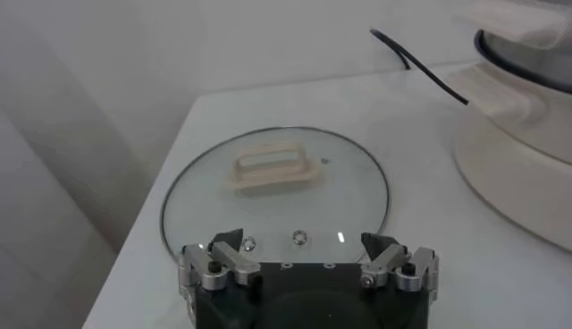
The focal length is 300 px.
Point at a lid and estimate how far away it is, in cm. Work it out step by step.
Location: (289, 184)
Edges: (167, 194), (388, 194)
Apparent size = 388 − 167 = 221 px
Physical size ≈ 27.8 cm
Depth = focal length × physical size ÷ apparent size = 300 × 27.8 ÷ 221 = 37.7 cm
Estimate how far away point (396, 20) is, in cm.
55.4
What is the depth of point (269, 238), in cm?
31.2
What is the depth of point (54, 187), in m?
0.580
